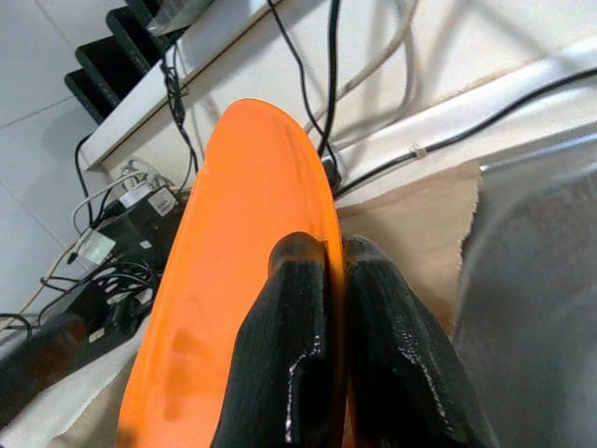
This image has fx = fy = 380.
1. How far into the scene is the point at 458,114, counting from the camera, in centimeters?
That's 35.7 cm.
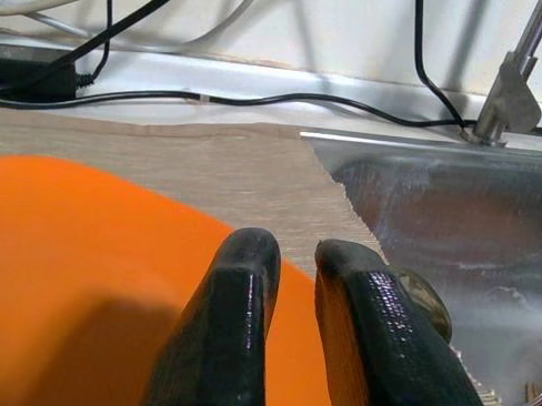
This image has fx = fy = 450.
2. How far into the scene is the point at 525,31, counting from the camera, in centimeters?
That's 43.3 cm.
